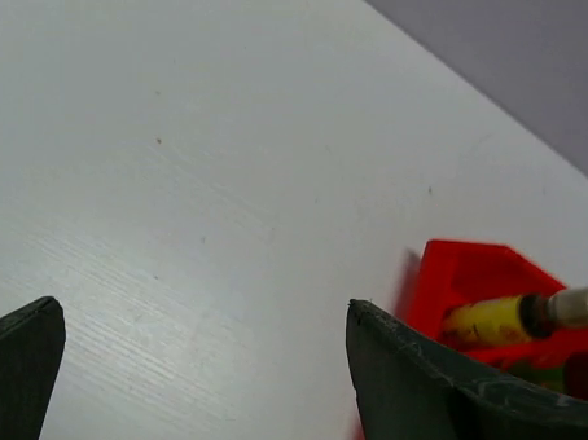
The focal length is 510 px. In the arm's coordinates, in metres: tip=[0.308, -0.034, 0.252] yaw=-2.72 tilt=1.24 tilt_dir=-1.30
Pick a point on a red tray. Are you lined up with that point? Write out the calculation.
Red tray: pixel (461, 273)
Spot straight below the gripper: (81, 377)
Offset right in the picture ≈ 0.335 m
Offset up in the picture ≈ 0.103 m
Picture right, in the arm's axes = (cos(yaw), sin(yaw)) = (cos(-2.72), sin(-2.72)) = (-0.912, -0.409)
Picture up, in the arm's axes = (-sin(yaw), cos(yaw)) = (0.409, -0.912)
Move = offset right · picture right + offset up · picture up = 0.335 · (-0.912, -0.409) + 0.103 · (0.409, -0.912) = (-0.263, -0.231) m
New position = tip + move = (0.308, -0.034) + (-0.263, -0.231) = (0.045, -0.265) m
Distance to move = √((-0.263)² + (-0.231)²) = 0.350 m
Lined up (within 0.02 m)? 0.350 ≥ 0.02, so no
